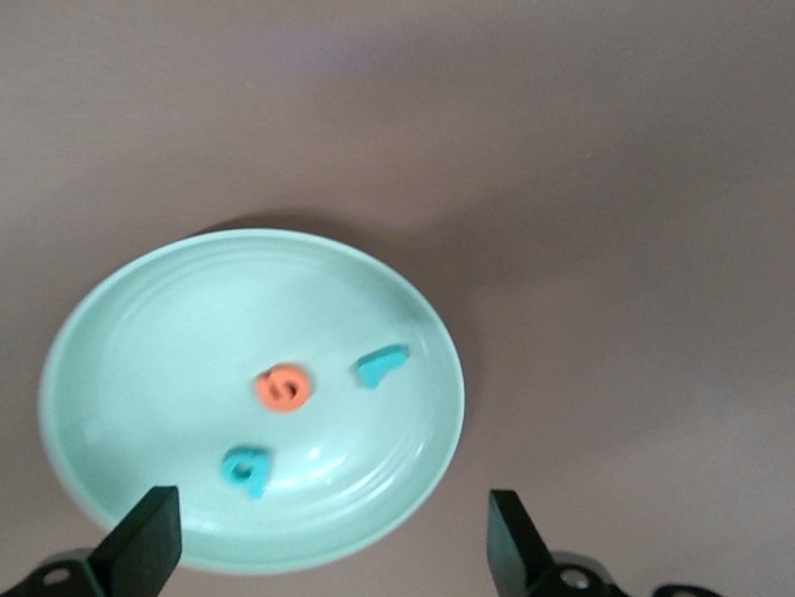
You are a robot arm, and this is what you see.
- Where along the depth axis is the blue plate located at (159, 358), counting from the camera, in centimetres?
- 25.5 centimetres
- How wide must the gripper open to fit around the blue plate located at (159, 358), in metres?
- 0.196 metres
